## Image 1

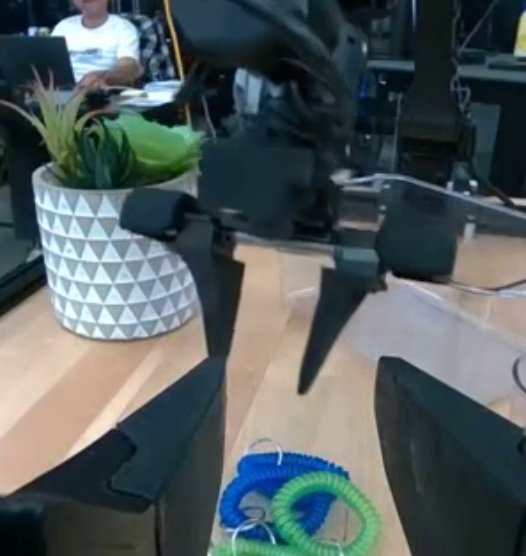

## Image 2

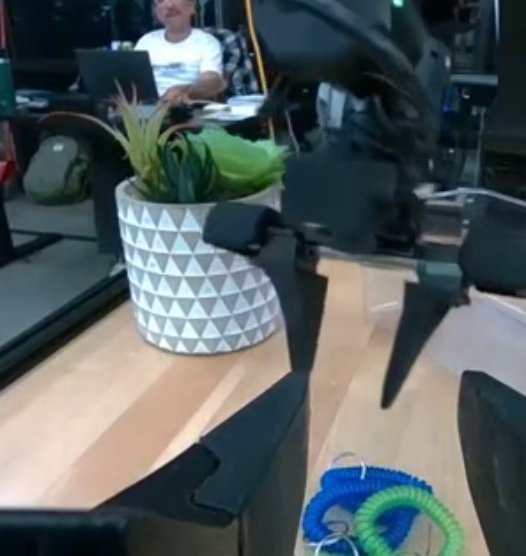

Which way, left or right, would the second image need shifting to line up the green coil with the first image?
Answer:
Left
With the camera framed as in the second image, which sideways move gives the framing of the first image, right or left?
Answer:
Right
